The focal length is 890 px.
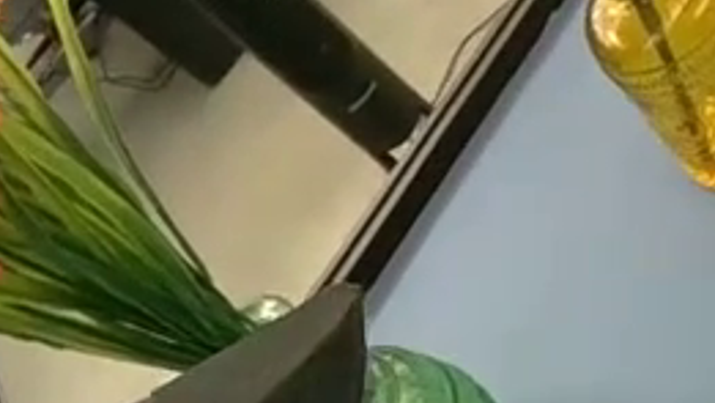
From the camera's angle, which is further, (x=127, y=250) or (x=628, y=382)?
(x=628, y=382)

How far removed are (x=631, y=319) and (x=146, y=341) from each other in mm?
203

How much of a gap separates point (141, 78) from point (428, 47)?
139.1 cm

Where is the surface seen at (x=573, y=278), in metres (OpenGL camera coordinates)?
(0.100, -0.035, -0.401)

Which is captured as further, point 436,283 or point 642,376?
point 436,283

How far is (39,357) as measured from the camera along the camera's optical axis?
8.467 ft

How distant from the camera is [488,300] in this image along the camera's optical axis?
43.0 centimetres

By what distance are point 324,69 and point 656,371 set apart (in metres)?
1.112

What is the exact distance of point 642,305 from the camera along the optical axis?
0.368 metres

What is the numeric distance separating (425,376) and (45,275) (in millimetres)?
154

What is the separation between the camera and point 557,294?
0.404 meters

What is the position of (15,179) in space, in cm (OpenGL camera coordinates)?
(-8.1, 0.6, -23.1)

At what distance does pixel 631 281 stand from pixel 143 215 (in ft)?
0.694

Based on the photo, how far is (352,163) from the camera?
2.094m

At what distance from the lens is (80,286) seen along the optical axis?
245mm

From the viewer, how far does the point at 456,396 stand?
341 millimetres

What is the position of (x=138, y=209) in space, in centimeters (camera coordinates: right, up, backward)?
(-6.2, -0.2, -27.2)

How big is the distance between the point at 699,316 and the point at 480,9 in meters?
1.805

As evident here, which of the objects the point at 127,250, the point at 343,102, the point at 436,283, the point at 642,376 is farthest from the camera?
the point at 343,102

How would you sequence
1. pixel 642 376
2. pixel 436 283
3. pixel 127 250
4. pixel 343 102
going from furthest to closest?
pixel 343 102 → pixel 436 283 → pixel 642 376 → pixel 127 250

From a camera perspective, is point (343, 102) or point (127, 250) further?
point (343, 102)

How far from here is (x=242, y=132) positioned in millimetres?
2507

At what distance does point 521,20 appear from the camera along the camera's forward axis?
50.5 cm
